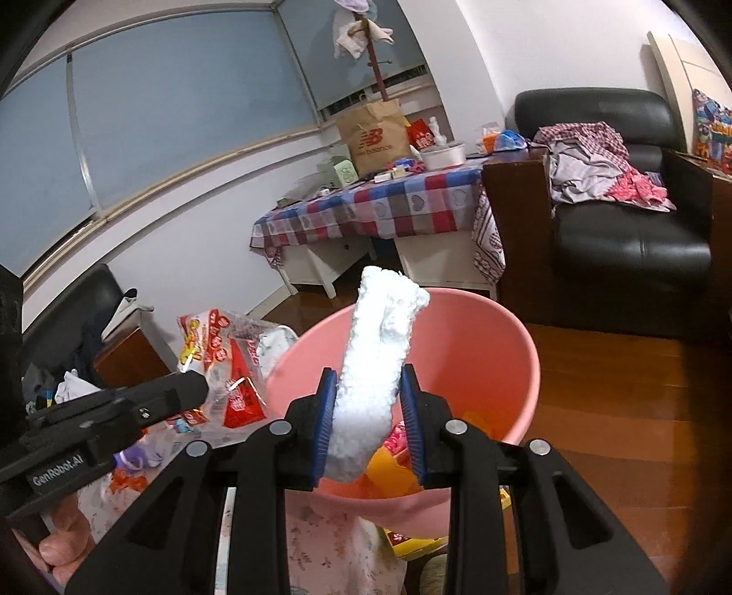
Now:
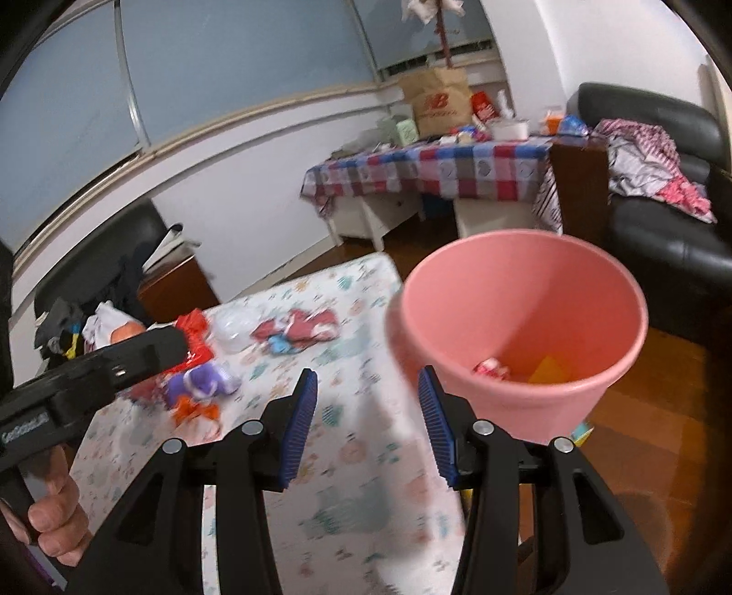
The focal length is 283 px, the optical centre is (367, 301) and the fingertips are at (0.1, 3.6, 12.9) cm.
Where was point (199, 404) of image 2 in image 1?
[128, 476]
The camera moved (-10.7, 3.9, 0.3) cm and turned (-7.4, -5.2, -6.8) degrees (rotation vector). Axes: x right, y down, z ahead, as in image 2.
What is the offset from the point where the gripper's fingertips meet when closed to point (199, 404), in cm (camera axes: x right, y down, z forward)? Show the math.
Match in image 1: (128, 476)
Lens distortion: too large to triangulate
Depth ≈ 24.1 cm
Right of the camera ≈ -17.4 cm
Down from the camera ≈ 10.6 cm
From the fingertips = (right, down, depth) − fingertips = (-17.4, 10.6, 24.1) − (0.1, 3.6, 12.9) = (-17.5, 7.0, 11.2) cm
Between the fingers? no
